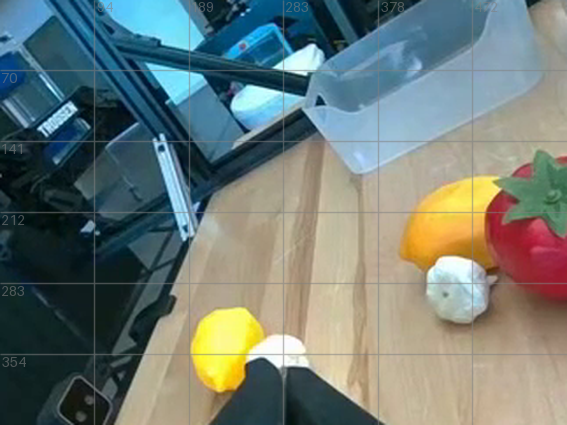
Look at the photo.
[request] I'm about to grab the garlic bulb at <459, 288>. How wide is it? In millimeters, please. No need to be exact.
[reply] 33 mm
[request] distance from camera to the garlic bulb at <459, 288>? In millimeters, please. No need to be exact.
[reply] 299 mm
